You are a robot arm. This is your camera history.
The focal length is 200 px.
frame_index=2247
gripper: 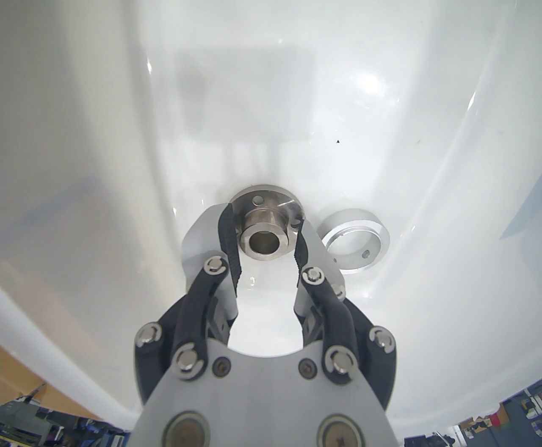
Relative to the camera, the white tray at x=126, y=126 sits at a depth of eleven centimetres.
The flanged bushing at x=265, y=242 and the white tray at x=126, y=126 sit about ten centimetres from each other.
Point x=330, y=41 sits nine centimetres from the camera.
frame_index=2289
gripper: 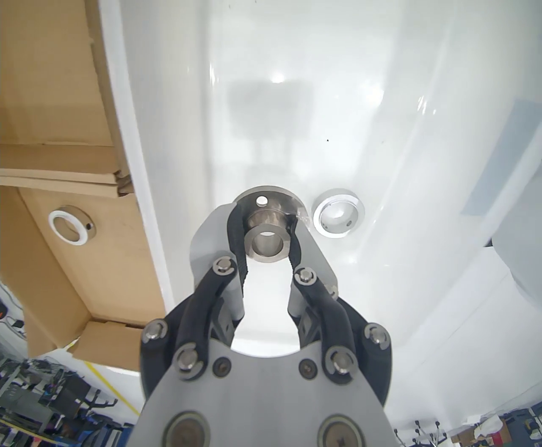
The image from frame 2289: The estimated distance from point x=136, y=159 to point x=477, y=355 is two hundred eighty-six centimetres.
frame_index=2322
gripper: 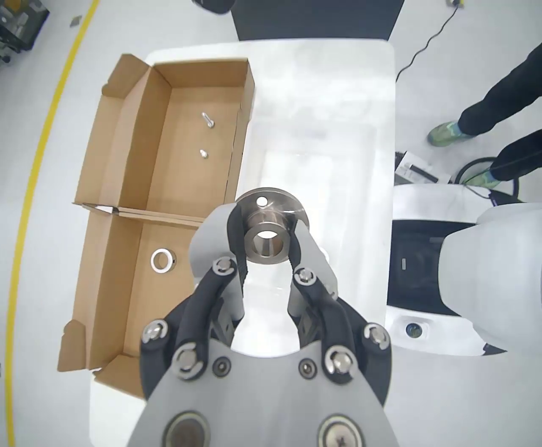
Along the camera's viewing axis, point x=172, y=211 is forty-three centimetres out.
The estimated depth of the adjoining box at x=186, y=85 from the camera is forty-five centimetres.
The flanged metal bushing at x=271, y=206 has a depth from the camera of thirteen centimetres.
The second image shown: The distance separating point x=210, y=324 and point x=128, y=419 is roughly five hundred three centimetres.
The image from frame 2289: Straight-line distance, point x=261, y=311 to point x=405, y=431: four hundred thirty-one centimetres.
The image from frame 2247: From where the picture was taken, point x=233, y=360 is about six centimetres away.
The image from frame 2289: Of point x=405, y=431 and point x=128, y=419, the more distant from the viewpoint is point x=128, y=419.
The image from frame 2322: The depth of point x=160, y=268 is forty-two centimetres.
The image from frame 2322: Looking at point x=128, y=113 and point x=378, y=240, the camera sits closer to point x=378, y=240.
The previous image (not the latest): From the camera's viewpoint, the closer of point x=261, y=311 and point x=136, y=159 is point x=136, y=159.
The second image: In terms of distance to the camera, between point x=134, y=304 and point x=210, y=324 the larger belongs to point x=134, y=304.
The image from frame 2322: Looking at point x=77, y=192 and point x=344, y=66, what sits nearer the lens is point x=344, y=66.
